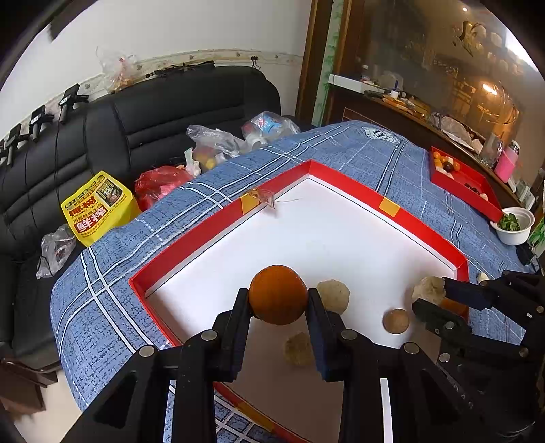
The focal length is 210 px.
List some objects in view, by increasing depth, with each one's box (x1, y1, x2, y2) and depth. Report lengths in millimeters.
- red white box: [129, 161, 468, 443]; 227 mm
- red plastic bag: [135, 166, 194, 211]; 570 mm
- clear plastic bag: [186, 125, 251, 172]; 718 mm
- clear plastic bag: [242, 111, 301, 149]; 806 mm

